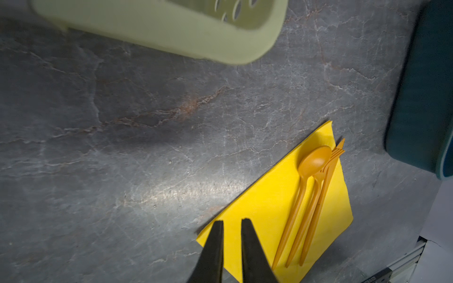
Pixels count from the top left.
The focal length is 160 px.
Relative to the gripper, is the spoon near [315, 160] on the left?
Nope
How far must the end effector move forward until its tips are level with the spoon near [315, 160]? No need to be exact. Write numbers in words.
Nine centimetres
